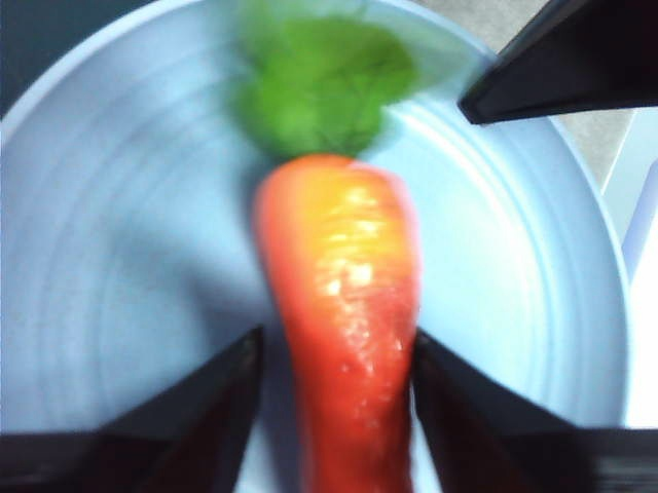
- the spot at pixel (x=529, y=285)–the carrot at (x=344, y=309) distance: 10 cm
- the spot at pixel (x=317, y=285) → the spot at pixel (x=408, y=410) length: 4 cm
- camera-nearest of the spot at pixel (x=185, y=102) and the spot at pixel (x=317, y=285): The spot at pixel (x=317, y=285)
